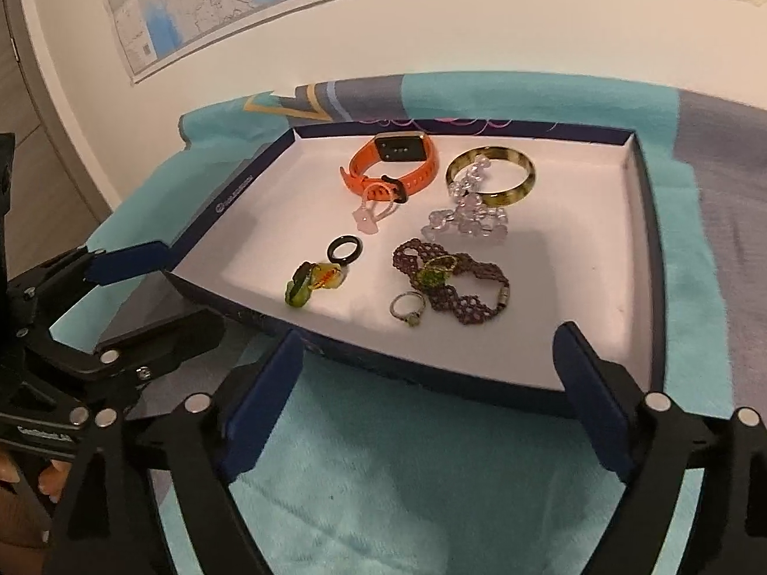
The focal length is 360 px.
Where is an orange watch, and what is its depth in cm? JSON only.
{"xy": [389, 146], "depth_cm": 27.3}
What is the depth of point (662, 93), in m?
0.233
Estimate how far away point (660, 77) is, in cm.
23.4
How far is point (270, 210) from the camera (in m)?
0.272
